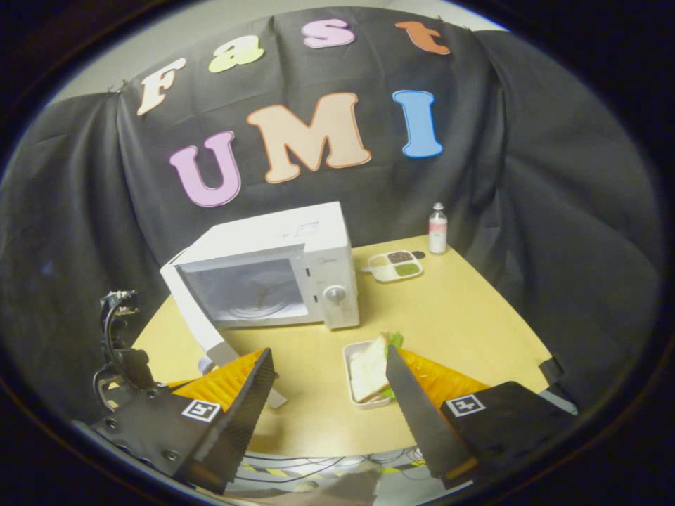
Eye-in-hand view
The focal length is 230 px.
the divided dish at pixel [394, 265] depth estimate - 74.3 cm
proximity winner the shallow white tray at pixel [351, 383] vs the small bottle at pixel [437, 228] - The shallow white tray
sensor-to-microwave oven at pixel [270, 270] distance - 74.0 cm
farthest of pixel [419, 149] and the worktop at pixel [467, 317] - Pixel [419, 149]
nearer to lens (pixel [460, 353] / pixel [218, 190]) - Pixel [460, 353]
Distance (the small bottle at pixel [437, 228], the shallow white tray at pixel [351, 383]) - 61.6 cm
